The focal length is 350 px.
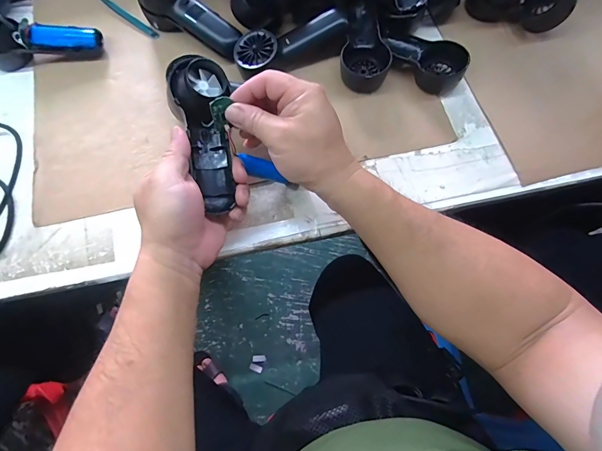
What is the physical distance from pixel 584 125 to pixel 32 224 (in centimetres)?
68.1

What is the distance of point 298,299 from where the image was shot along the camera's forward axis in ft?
3.60

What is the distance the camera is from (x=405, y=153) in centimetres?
42.7

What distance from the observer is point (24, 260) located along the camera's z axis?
377mm

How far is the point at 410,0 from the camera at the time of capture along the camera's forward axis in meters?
0.45

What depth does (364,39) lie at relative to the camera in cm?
45.5

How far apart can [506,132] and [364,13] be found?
24.8 cm

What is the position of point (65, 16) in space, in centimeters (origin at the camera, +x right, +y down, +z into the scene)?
(-32.9, -29.2, 48.1)

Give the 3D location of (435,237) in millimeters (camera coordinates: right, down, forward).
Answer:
(120, 11, 315)

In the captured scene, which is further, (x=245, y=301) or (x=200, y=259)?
(x=245, y=301)

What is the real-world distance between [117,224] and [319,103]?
262mm

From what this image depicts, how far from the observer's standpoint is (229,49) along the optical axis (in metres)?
0.44

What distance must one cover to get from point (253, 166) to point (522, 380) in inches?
12.49

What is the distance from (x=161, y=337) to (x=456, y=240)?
262 mm

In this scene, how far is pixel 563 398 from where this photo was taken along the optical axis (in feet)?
0.85

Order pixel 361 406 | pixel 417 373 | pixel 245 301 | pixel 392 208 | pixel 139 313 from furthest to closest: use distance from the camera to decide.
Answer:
pixel 245 301, pixel 417 373, pixel 361 406, pixel 392 208, pixel 139 313

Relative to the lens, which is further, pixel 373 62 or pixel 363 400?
pixel 373 62

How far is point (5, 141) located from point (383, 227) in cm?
46.0

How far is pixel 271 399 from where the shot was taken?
992 millimetres

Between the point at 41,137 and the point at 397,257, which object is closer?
the point at 397,257

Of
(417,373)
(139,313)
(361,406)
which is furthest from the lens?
(417,373)

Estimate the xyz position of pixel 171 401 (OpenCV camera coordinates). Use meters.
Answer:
(-0.100, 0.137, 0.269)

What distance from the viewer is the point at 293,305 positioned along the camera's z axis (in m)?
1.09
